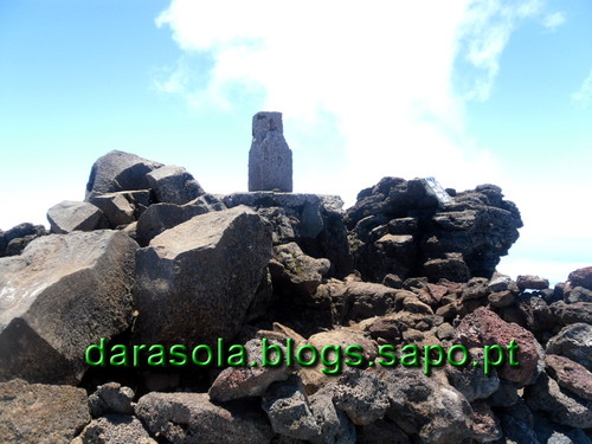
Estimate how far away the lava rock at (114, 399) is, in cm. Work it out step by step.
Edge pixels: (88, 399), (134, 399)
Real size ≈ 22.9 cm
Size in the image = 134 - 88 = 46 px
Focal length ≈ 480 px
Distance from the camera = focal length * real size / size in the image = 480 * 22.9 / 46 = 239.0 cm
